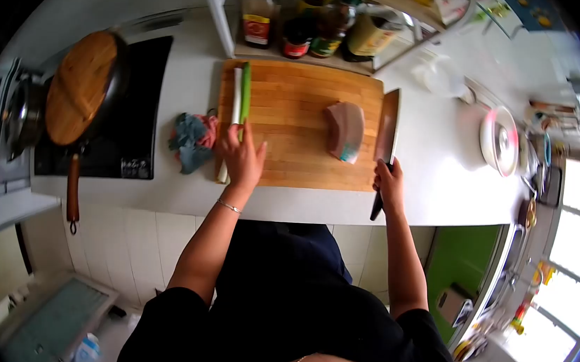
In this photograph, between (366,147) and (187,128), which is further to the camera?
(366,147)

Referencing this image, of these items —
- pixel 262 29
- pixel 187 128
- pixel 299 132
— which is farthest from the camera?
pixel 299 132

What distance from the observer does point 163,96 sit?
0.48 metres

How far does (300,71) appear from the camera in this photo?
1.646 ft

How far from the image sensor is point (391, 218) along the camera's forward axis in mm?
395

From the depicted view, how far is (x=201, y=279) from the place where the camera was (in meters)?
0.30

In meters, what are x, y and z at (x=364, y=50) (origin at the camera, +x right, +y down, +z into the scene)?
(0.176, -0.314, 0.421)

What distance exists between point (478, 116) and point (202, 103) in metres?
0.96

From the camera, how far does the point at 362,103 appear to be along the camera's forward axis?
53.2cm

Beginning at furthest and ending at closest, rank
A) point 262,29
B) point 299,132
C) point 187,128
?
point 299,132 → point 187,128 → point 262,29

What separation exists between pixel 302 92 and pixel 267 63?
11.5 centimetres

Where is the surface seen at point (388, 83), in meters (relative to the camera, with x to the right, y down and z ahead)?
(0.312, -0.318, 0.588)

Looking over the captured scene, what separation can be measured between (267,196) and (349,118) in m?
0.27

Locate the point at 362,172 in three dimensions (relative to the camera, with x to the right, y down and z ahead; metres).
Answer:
(0.189, -0.023, 0.545)

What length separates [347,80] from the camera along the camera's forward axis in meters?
0.52

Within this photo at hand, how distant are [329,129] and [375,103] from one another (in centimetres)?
16.3

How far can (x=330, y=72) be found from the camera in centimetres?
50.8

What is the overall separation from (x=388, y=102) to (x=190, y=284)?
55.4 centimetres

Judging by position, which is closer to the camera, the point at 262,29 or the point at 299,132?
the point at 262,29

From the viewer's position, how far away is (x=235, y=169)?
41.7 centimetres

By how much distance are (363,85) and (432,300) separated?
4.874 ft

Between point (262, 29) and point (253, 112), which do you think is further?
point (253, 112)

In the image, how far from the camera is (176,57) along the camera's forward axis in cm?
47.6
